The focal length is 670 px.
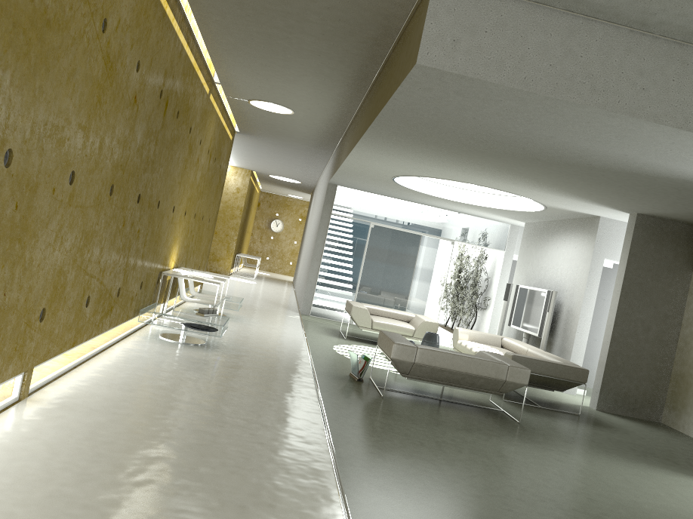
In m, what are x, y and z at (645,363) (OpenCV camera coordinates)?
(4.03, 1.41, 8.94)

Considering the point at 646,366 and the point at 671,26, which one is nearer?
the point at 671,26

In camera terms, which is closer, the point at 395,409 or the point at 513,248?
the point at 395,409

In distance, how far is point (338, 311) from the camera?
13.6 m

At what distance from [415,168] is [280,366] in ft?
11.4

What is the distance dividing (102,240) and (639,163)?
4.70 metres

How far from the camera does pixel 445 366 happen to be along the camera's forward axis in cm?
679

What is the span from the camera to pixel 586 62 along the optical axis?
4.63m

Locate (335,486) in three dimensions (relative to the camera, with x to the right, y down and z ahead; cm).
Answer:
(-6, 132, 390)

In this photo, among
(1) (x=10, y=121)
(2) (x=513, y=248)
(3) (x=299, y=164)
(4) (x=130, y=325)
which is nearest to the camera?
(1) (x=10, y=121)

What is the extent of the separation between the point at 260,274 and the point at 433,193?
1387 centimetres

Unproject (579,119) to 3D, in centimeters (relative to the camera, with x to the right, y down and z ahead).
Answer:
(176, -106, 501)

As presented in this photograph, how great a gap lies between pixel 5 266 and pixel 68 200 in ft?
2.87

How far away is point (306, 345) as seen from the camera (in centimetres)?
925

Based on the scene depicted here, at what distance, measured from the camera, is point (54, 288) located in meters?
4.46

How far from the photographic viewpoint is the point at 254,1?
5.75 m

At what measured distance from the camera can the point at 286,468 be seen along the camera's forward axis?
4044mm

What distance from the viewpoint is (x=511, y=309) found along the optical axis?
39.9ft

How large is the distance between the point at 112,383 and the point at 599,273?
7374 mm

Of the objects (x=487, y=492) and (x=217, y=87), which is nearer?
(x=487, y=492)

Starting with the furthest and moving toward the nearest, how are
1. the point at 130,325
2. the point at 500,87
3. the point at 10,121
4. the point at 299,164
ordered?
the point at 299,164 → the point at 130,325 → the point at 500,87 → the point at 10,121

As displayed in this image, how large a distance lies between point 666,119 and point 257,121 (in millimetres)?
8102

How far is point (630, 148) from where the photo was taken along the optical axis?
5560 millimetres
